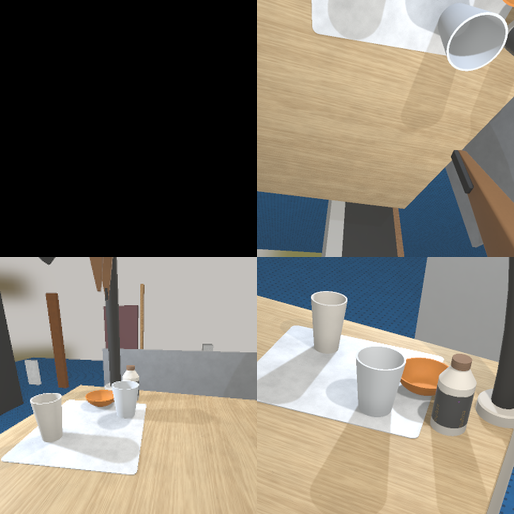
Query: Determine whether pixel (507, 114) is positioned farther from the camera than the cup at (471, 36). True or false?
Result: True
Query: Determine whether pixel (290, 197) is positioned farther from the camera than pixel (464, 212). True or false?
Result: True
Query: Determine whether pixel (466, 137) is positioned farther from the camera than pixel (286, 59). True or false?
Result: True
Query: Determine whether pixel (338, 217) is positioned farther from the camera than pixel (310, 178). True or false?
Result: True
